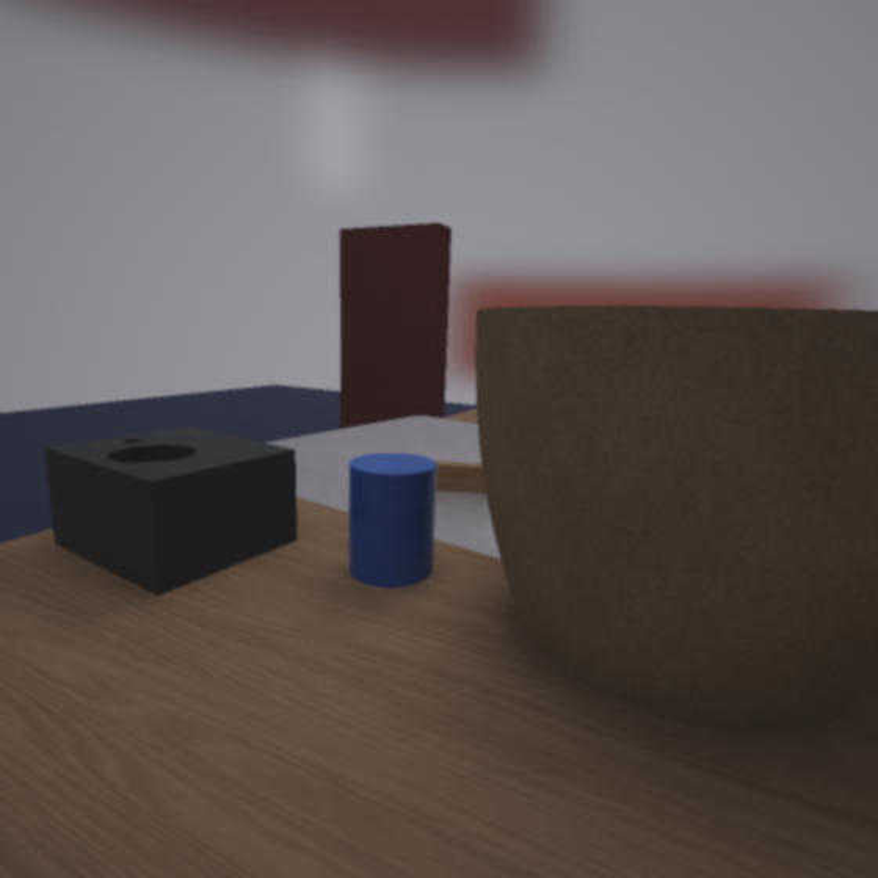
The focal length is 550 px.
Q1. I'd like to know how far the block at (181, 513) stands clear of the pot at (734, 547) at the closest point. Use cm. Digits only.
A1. 11.5

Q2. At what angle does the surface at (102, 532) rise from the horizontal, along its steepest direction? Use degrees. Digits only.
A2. 90

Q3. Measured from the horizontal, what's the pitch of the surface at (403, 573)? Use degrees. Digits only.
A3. 90

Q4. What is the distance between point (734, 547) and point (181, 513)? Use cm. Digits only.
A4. 22.4

